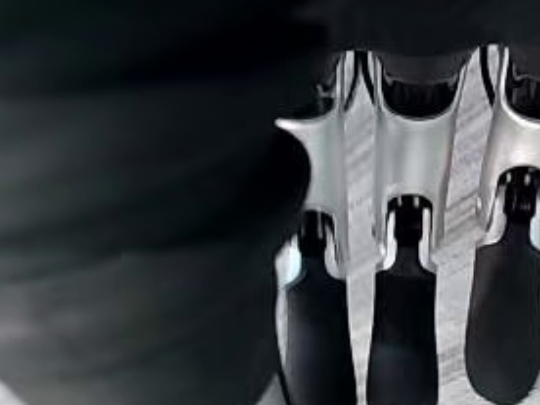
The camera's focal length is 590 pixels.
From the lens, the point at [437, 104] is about 0.125 metres away.
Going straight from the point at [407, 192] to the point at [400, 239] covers 0.011 metres.
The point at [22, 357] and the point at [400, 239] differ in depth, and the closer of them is the point at [22, 357].
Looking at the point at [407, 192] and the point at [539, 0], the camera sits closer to the point at [539, 0].
